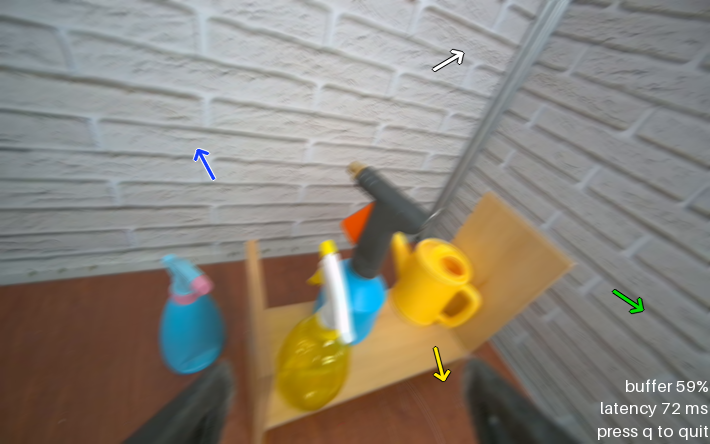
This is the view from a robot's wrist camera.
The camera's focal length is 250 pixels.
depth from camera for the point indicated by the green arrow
40.2 centimeters
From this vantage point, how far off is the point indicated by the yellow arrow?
48.2 centimeters
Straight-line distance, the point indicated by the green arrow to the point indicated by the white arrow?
51.6 centimeters
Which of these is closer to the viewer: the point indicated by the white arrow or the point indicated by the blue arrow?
the point indicated by the blue arrow
